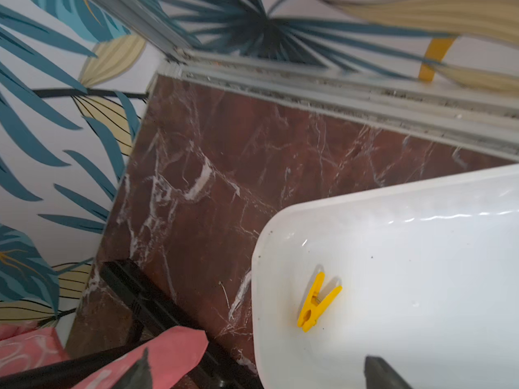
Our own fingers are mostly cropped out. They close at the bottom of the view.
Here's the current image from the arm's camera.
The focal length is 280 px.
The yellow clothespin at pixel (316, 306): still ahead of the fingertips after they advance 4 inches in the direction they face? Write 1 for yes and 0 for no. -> 1
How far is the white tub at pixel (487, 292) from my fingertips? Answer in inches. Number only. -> 8.1
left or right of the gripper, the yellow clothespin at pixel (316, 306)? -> right
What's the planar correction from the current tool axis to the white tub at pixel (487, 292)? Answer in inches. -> right: 6.7 and down: 2.1
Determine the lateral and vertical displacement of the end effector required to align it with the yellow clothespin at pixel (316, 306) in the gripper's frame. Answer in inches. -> right: 2.2 and down: 4.1
